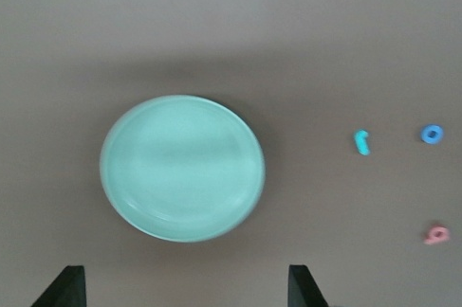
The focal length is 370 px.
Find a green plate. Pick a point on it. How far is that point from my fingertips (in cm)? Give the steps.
Where the fingertips would meet: at (187, 275), depth ≈ 16.4 cm
Green plate: at (183, 163), depth ≈ 47.5 cm
Ahead = object depth - fingertip depth = 47.5 - 16.4 = 31.1 cm
Right of the fingertips ≈ -2.5 cm
Down from the fingertips ≈ -2.8 cm
Distance = √(ahead² + right² + down²) = √(31.1² + (-2.5)² + (-2.8)²) = 31.3 cm
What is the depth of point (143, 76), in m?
0.441
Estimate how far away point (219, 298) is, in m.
0.555
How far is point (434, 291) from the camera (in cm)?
56.2
